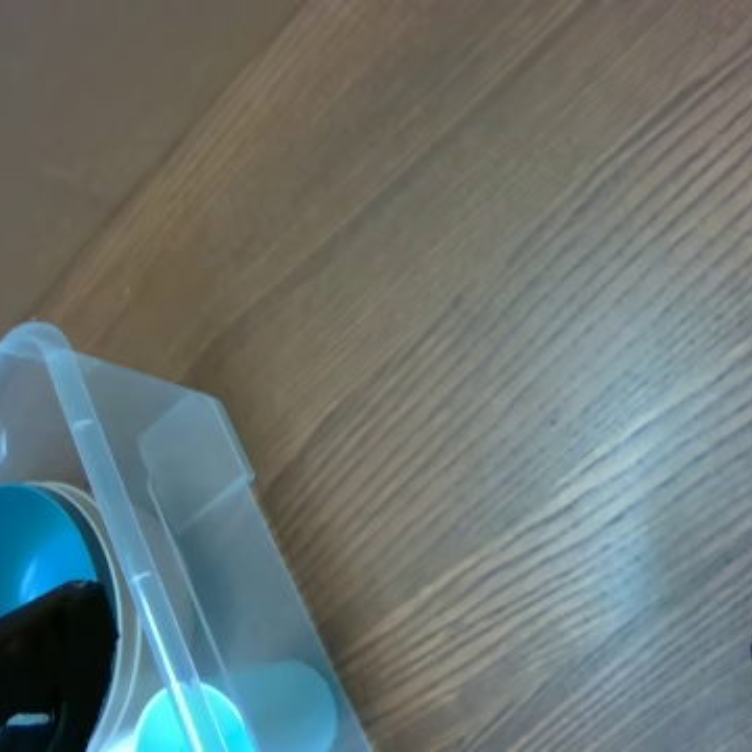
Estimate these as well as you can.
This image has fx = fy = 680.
Where is the blue bowl at 15,546 left-right relative to the gripper fingers, and how far?
10.4 inches left
gripper pushed 20 inches where it points... still short of the blue bowl at 15,546? (Y/N)
N
